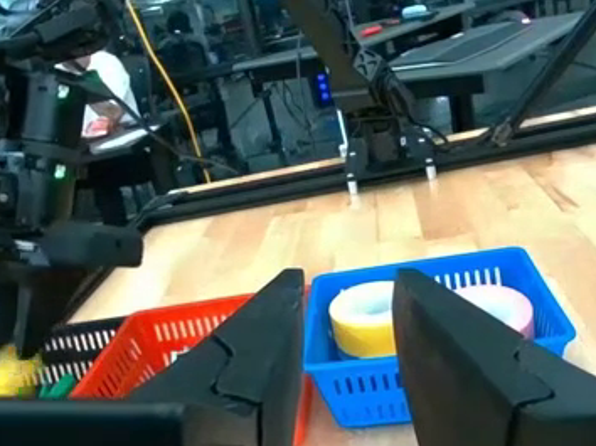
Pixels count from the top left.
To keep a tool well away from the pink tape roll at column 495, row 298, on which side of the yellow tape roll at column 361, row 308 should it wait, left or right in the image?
left
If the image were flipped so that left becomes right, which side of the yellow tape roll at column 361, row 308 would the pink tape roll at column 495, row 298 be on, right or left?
left
